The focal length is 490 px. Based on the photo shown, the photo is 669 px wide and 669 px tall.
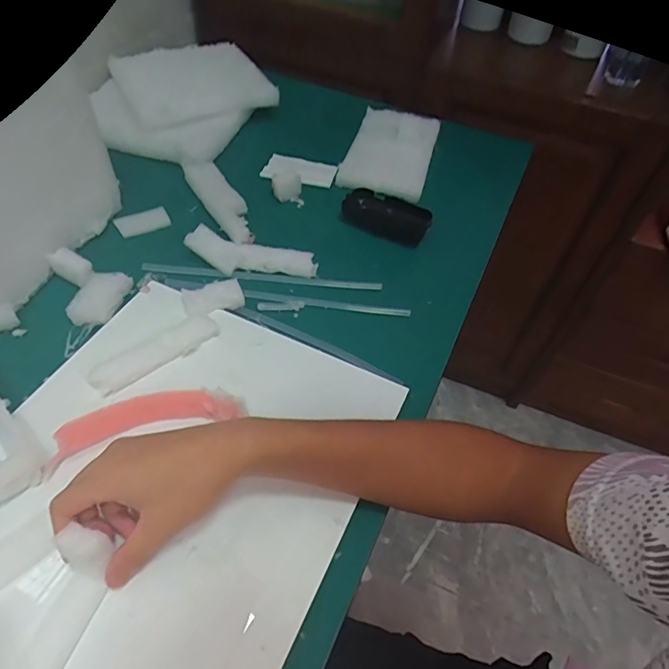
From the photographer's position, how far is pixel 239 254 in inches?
22.14

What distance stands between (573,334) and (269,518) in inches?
36.94

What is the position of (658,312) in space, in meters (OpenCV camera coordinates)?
(0.618, -0.042, 0.940)

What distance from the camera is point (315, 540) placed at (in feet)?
1.240

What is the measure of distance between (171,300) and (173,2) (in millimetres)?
645

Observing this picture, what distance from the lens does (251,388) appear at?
48.6cm

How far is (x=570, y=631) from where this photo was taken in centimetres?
101.6

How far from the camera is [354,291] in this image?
1.849ft

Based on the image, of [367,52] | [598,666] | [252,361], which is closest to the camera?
[252,361]

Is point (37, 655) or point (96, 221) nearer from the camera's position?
point (37, 655)

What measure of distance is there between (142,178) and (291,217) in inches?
8.04

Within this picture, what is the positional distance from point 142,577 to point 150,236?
385 millimetres

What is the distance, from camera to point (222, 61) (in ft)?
2.545

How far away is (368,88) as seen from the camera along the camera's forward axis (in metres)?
0.823

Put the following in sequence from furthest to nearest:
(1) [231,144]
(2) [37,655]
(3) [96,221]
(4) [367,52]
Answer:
(4) [367,52] → (1) [231,144] → (3) [96,221] → (2) [37,655]

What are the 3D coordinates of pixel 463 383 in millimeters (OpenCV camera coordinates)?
(361, 137, 1371)

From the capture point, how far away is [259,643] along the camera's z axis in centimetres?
33.0

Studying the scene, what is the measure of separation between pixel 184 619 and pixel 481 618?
90.0 centimetres

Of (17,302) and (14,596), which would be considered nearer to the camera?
(14,596)

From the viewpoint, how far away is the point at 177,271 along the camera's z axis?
0.551 metres

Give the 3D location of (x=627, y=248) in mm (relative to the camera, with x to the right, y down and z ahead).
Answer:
(525, -155, 882)

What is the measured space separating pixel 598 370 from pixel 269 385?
0.943 meters

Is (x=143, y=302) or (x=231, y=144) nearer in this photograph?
(x=143, y=302)
